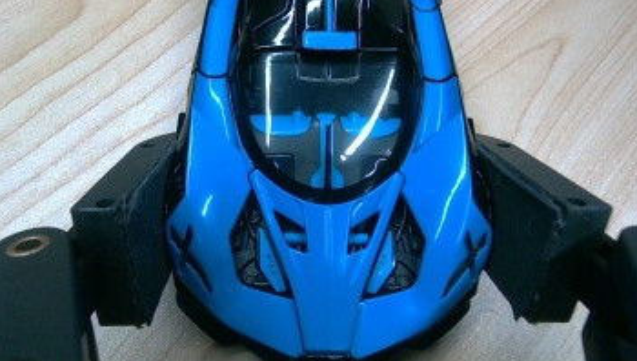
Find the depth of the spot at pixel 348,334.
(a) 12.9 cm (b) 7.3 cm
(b)
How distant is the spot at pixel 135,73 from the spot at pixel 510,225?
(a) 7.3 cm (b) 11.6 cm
(b)
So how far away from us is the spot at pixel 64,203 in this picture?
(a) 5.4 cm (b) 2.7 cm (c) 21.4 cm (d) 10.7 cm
(d)
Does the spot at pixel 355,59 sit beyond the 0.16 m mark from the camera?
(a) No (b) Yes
(a)
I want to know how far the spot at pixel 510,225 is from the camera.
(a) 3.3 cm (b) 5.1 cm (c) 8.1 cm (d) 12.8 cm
(c)
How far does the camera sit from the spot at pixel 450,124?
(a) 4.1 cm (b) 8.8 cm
(b)
